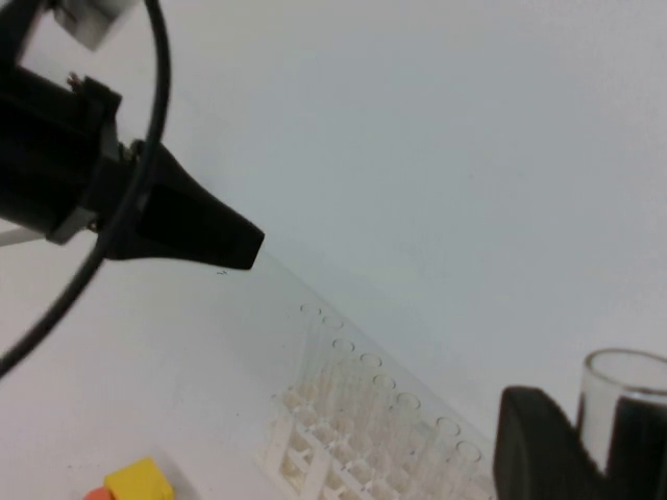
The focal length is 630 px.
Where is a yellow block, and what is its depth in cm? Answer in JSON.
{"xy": [140, 481], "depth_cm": 43.2}
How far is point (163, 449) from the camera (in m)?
0.497
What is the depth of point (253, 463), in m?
0.505
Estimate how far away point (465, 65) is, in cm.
51.5
